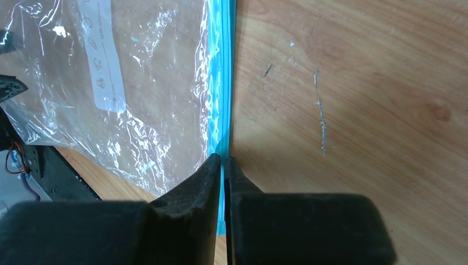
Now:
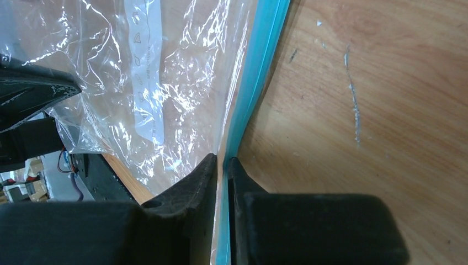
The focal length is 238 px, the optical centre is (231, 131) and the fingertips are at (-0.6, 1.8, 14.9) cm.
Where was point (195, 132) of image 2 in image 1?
[168, 135]
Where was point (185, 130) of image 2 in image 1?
[158, 133]
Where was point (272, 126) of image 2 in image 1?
[247, 133]
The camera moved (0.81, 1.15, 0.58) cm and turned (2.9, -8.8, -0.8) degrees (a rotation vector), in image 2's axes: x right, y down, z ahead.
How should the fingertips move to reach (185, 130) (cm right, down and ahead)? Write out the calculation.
In image 1: (158, 133)
Lens distortion: small
Corrected for the turn = (158, 133) rotated by (-2.9, 8.8, 0.8) degrees = (196, 144)
Shift in y = 144 - 130 = 14 px
Pixels from centre = 144 - 131 = 13 px
Depth = (focal length * move down - pixels from centre * move ahead) / shift = (238 * 1.15 - 13 * 0.58) / 14 = (273.7 - 7.54) / 14 = 266.16 / 14 = 19.0 cm
Right of the camera = (x - centre x) * depth / focal length = (185 - 231) * 19.0 / 238 = -3.7 cm
Down from the camera = (y - centre y) * depth / focal length = (130 - 131) * 19.0 / 238 = -0.1 cm
Offset = (right, down, depth) - fingertips = (-3.7, -0.1, 19.0) - (-0.6, 1.8, 14.9) = (-3.1, -1.9, 4.1) cm
Between the fingers? no
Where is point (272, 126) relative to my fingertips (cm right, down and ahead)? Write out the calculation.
In image 1: (247, 133)
Lens distortion: small
Corrected for the turn = (247, 133) rotated by (-2.9, 8.8, 0.8) degrees = (284, 146)
Shift in y = 146 - 126 = 20 px
Pixels from centre = 146 - 131 = 15 px
Depth = (focal length * move down - pixels from centre * move ahead) / shift = (238 * 1.15 - 15 * 0.58) / 20 = (273.7 - 8.7) / 20 = 265 / 20 = 13.2 cm
Right of the camera = (x - centre x) * depth / focal length = (272 - 231) * 13.2 / 238 = 2.3 cm
Down from the camera = (y - centre y) * depth / focal length = (126 - 131) * 13.2 / 238 = -0.3 cm
Offset = (right, down, depth) - fingertips = (2.3, -0.3, 13.2) - (-0.6, 1.8, 14.9) = (2.9, -2.1, -1.7) cm
Between the fingers? no
